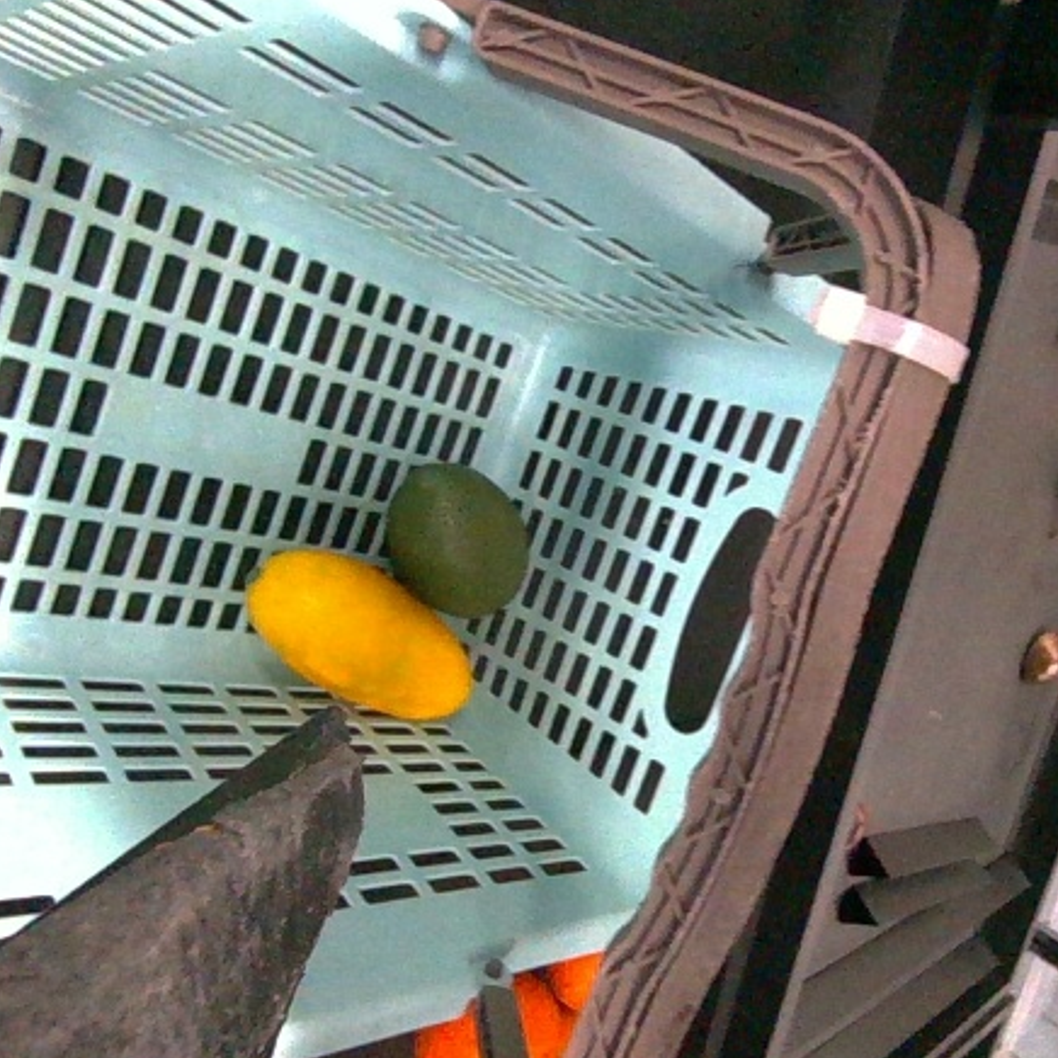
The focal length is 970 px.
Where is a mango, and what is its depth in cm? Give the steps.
Pixel: (362, 634)
Opposite edges: (260, 570), (462, 704)
Size in the image = √((462 − 260)² + (704 − 570)²) = 242 px
Actual size ≈ 11.2 cm
Depth = focal length × actual size / size in the image = 970 × 11.2 / 242 = 44.9 cm
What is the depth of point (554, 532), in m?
0.49
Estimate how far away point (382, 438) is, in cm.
45.7
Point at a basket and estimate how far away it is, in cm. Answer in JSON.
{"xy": [137, 256], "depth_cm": 36.1}
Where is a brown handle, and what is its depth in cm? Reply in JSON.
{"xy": [792, 622], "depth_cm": 21.3}
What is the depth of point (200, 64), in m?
0.25
